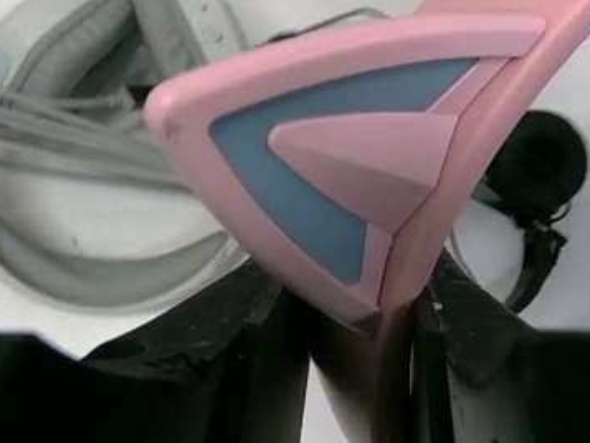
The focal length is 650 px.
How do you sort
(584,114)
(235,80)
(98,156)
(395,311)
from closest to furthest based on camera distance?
(235,80)
(395,311)
(98,156)
(584,114)

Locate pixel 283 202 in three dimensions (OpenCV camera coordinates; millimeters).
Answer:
(-1, -3, 87)

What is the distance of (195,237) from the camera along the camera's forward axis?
42.5 centimetres

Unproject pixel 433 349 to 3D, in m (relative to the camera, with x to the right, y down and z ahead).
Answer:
(0.017, 0.016, 0.079)

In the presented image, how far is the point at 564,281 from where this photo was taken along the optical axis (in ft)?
1.405

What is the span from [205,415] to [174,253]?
0.337 metres

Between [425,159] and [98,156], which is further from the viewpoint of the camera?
[98,156]

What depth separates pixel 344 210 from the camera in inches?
3.59

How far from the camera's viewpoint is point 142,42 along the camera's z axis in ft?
1.300

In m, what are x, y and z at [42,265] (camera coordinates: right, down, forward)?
(-0.137, 0.023, 0.380)

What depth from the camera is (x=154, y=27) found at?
13.93 inches

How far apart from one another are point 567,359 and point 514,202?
40.0 centimetres

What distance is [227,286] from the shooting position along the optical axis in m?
0.106

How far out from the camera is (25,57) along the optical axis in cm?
35.4

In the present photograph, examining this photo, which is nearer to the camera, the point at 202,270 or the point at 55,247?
the point at 202,270

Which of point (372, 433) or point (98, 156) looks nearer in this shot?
point (372, 433)

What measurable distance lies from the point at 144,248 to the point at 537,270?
0.817 feet

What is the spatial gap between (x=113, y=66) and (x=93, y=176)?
7.8 cm

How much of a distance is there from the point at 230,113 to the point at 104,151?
311 millimetres

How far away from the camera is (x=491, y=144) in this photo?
0.091 metres

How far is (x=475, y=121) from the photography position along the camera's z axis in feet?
0.293

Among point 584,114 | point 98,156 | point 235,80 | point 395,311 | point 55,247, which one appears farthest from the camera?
point 584,114
